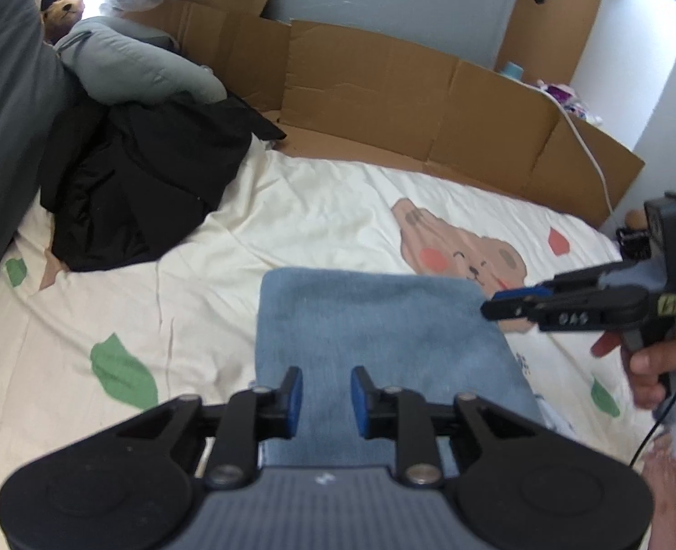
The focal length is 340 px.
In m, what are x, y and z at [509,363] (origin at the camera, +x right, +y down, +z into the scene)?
(0.163, 0.080, 0.288)

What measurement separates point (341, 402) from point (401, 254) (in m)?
0.219

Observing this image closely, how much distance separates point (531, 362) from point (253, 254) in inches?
12.95

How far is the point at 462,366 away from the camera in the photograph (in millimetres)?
267

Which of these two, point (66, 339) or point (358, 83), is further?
point (358, 83)

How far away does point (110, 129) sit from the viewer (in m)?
0.325

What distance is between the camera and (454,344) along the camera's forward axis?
278 mm

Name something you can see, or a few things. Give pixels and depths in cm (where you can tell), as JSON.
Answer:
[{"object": "white cable", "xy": [585, 148]}, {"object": "grey pillow", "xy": [137, 64], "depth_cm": 29.9}, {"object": "cream bear-print sheet", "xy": [283, 228], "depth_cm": 38.7}, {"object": "folded blue denim garment", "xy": [373, 325], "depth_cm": 26.1}]

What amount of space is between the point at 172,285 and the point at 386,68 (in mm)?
491

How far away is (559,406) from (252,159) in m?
0.476

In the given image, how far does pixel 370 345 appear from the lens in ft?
0.814

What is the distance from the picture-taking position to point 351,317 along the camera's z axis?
260 millimetres

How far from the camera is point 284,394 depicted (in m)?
0.106

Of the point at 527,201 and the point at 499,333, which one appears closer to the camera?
the point at 499,333

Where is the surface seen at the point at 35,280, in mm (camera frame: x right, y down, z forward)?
(-332, -2, 267)

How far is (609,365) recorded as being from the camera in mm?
357

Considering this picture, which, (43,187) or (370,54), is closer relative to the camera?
(43,187)

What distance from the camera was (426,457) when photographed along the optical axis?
0.064 metres
